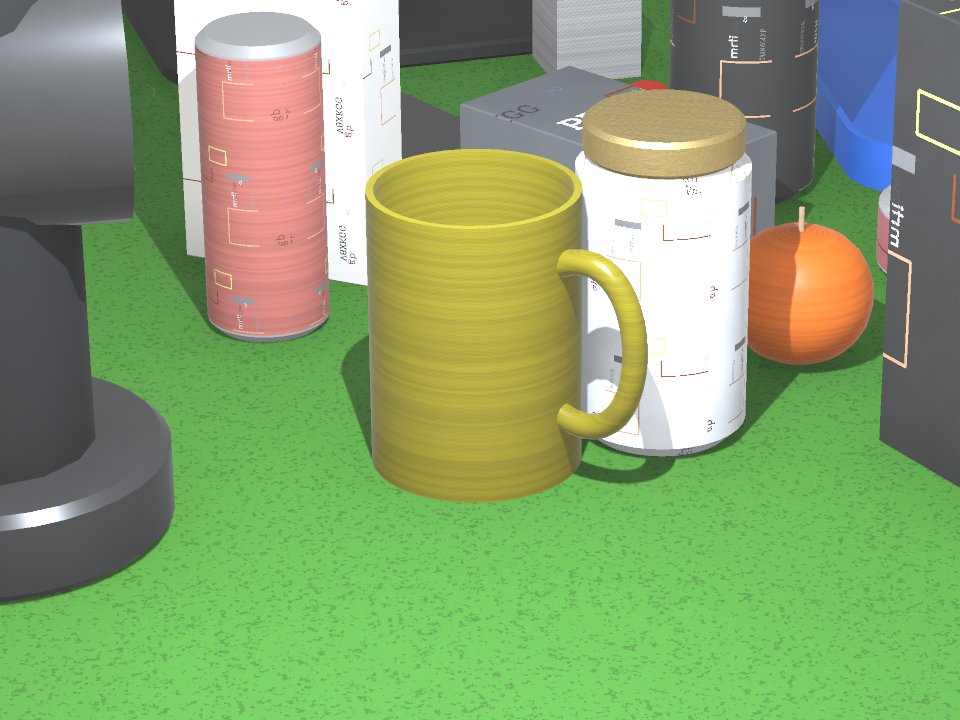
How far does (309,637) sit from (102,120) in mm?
198

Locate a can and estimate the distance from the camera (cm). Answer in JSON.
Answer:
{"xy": [263, 175], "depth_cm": 135.7}

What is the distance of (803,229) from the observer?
1350mm

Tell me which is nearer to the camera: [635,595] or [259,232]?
[635,595]

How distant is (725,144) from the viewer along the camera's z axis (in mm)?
1240

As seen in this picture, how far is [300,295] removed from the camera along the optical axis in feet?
4.544

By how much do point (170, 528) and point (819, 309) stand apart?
0.945 ft

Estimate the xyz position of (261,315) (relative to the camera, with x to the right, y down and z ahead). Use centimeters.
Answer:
(-9.3, -1.9, 138.3)

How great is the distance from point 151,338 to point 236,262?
0.179 ft

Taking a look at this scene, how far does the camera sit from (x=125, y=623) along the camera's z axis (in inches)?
46.05

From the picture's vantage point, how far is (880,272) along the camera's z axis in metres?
1.456

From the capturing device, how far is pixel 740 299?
4.177ft

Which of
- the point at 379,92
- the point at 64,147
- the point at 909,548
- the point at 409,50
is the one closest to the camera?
the point at 64,147

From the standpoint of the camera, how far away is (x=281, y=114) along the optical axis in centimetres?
134.8

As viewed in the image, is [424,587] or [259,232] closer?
[424,587]

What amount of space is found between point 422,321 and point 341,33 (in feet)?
0.716

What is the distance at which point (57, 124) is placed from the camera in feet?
3.702

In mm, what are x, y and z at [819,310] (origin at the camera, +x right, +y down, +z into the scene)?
(140, -20, 1333)
